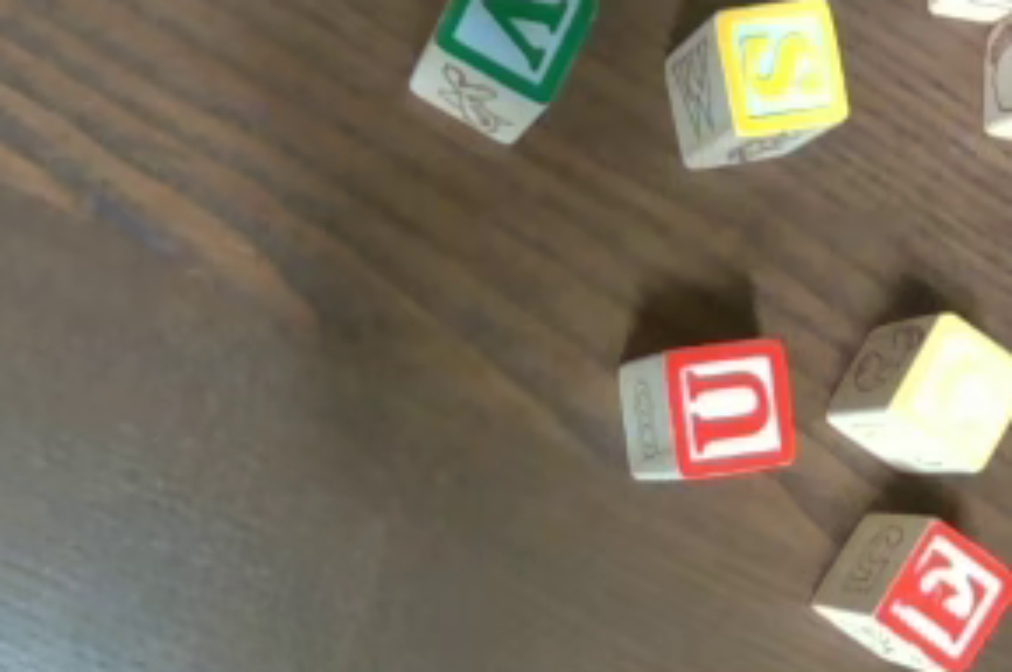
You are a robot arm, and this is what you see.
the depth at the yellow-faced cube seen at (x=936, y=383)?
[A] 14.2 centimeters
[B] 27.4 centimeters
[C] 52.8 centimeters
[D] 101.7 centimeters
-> B
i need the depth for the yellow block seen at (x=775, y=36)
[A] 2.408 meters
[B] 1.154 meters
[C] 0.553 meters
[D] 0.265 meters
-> D
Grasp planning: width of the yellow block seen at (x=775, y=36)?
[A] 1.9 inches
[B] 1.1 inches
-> B
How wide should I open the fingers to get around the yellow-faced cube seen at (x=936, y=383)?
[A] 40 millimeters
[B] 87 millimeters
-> A
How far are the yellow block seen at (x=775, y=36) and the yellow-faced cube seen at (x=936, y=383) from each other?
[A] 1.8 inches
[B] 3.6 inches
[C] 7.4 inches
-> B
